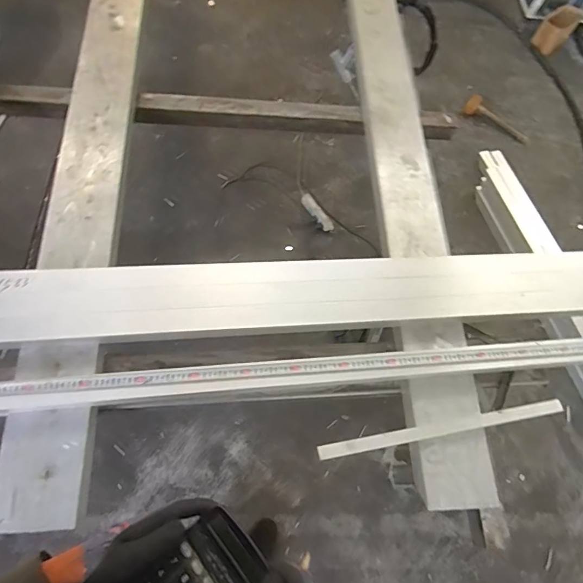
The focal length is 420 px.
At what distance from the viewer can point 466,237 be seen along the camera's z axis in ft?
5.97

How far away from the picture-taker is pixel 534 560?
4.317ft

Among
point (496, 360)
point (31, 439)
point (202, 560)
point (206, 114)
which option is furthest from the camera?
point (206, 114)

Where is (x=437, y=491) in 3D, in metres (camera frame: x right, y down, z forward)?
(0.279, 0.383, 0.795)

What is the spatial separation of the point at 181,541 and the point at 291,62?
2066mm

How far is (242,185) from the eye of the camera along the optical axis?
172.5 centimetres

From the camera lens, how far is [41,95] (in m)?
1.13

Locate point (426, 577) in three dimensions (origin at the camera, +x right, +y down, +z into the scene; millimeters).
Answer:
(409, 869, 1253)

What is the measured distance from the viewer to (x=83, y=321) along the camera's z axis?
80.3 cm

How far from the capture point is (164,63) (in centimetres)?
189.1

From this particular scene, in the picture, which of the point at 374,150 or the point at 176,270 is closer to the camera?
the point at 176,270

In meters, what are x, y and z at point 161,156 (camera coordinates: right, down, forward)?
(-0.531, -0.551, 1.692)

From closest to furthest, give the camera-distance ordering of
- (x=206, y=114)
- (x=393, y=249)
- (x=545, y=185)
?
(x=393, y=249)
(x=206, y=114)
(x=545, y=185)

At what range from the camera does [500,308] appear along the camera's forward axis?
0.91m

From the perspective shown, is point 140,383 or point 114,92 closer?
point 140,383

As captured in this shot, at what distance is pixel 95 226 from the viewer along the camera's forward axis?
3.003 ft

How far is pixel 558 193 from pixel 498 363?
4.582 ft

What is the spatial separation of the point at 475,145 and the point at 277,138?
90.9 cm

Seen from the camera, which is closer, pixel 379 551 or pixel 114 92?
pixel 114 92

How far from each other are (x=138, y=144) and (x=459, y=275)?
52.97 inches

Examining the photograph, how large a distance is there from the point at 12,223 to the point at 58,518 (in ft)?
4.10

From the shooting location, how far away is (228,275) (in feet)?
2.87

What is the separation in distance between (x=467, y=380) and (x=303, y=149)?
49.98 inches
